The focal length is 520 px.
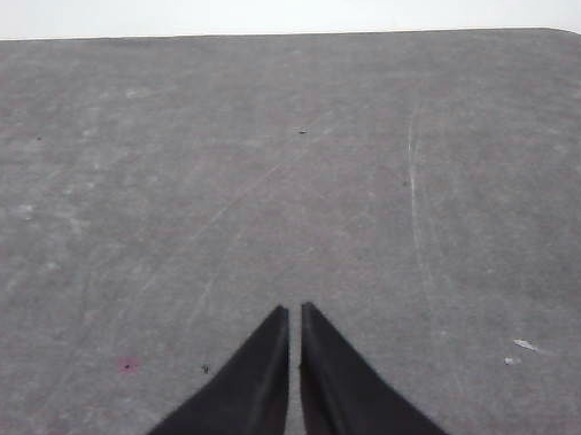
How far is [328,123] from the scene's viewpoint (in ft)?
1.542

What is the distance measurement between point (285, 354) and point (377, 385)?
0.071 ft

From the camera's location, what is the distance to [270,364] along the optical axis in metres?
0.094

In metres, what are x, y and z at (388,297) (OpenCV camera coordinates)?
(0.054, 0.044, 0.289)

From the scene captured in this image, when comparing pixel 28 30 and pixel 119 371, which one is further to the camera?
pixel 28 30

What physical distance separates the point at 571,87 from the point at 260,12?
37.8 cm

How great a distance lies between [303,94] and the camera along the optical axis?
52.4 centimetres

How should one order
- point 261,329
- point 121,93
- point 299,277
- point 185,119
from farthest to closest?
point 121,93 → point 185,119 → point 299,277 → point 261,329

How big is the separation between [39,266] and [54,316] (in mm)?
47

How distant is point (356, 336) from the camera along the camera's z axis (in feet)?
0.876

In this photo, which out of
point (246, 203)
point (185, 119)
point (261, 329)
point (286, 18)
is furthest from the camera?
point (286, 18)

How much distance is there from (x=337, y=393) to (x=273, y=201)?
11.26 inches

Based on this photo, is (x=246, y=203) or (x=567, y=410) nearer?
(x=567, y=410)

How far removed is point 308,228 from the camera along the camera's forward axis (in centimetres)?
34.2

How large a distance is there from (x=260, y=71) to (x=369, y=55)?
13.9cm

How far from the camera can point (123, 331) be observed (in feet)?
0.894

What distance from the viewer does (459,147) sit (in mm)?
428

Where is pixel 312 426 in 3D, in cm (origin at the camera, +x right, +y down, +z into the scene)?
(0.4, 3.9, 10.0)

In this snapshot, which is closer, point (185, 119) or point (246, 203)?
point (246, 203)

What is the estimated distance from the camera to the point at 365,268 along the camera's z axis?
0.309 metres

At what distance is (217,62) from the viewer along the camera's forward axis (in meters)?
0.606

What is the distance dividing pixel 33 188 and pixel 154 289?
0.155 metres

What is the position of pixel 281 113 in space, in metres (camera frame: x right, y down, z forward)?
(-0.008, -0.099, 0.487)
